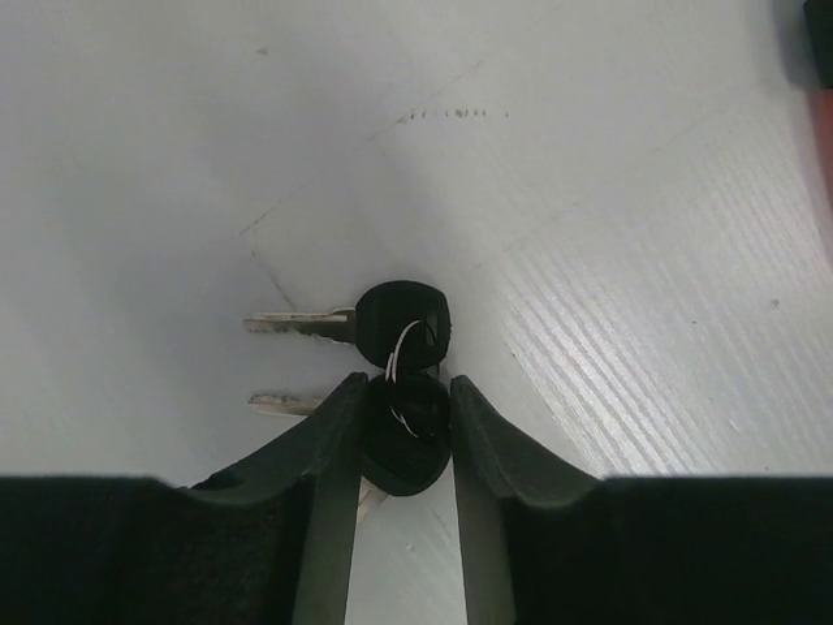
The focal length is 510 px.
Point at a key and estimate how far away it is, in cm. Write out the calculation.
Position in the image: (406, 449)
Edge pixels: (405, 495), (410, 374)
Apparent size = √((410 − 405)² + (495 − 374)²) = 121 px
Actual size ≈ 3.4 cm
Depth = focal length × actual size / apparent size = 510 × 3.4 / 121 = 14.3 cm
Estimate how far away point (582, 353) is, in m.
0.148
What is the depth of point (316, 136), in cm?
14.7
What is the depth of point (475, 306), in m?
0.149
